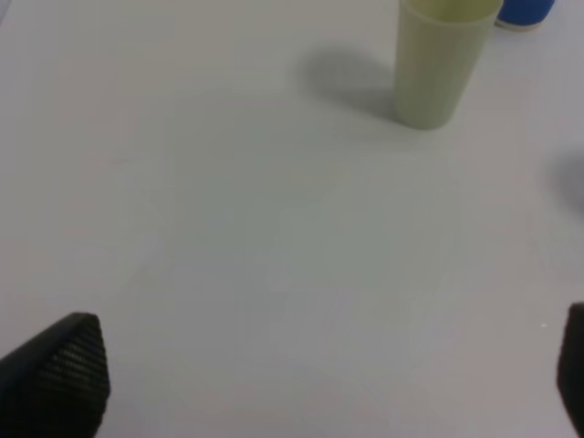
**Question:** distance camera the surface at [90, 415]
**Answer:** 4.7 in

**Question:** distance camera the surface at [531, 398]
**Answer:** 12.7 in

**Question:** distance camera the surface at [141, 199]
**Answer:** 16.2 in

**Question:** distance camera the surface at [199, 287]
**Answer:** 14.4 in

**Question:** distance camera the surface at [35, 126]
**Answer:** 18.0 in

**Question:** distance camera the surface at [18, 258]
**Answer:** 14.9 in

